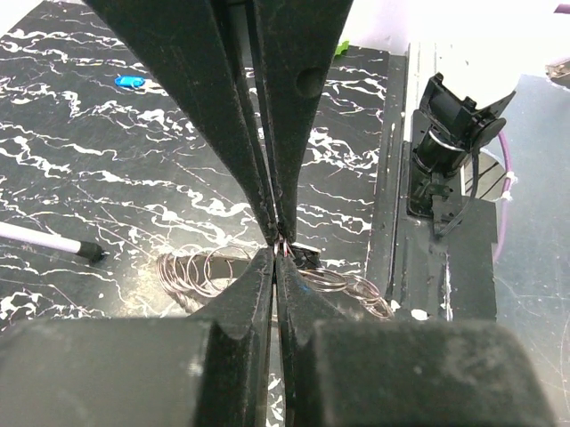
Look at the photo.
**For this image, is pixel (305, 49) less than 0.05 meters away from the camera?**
No.

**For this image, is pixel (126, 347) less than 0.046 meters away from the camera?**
Yes.

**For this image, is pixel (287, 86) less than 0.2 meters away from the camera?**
Yes.

